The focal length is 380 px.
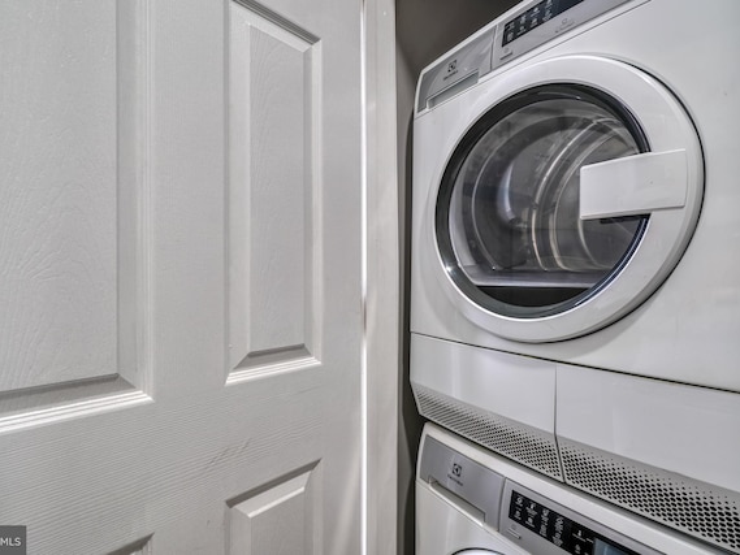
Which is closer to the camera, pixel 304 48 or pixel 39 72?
pixel 39 72

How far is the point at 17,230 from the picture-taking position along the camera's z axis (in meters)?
0.45

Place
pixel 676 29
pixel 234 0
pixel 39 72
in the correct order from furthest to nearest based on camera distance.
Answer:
1. pixel 234 0
2. pixel 676 29
3. pixel 39 72

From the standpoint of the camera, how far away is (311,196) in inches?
32.9

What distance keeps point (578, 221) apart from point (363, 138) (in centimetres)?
54

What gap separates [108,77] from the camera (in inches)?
20.7

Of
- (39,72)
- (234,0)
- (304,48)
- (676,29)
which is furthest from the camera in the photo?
(304,48)

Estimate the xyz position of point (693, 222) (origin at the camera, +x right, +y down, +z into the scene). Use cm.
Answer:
(45, -8, 55)

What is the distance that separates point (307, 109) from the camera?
826 mm

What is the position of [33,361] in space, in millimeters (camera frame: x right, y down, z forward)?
(-429, 107, 463)

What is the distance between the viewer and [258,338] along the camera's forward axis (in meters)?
0.73

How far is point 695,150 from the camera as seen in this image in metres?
0.55

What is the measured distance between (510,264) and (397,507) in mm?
747

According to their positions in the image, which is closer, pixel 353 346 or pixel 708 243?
pixel 708 243

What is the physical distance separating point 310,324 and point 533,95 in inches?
25.6

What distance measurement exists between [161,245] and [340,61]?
0.61 meters

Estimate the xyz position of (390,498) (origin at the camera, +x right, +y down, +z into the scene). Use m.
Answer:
(0.05, 0.60, 1.03)

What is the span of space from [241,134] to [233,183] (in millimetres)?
95

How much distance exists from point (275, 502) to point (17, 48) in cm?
83

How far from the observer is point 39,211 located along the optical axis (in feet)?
1.53

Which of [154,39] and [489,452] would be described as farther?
[489,452]

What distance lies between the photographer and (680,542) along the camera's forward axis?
0.57 meters

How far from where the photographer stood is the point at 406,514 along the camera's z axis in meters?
1.11
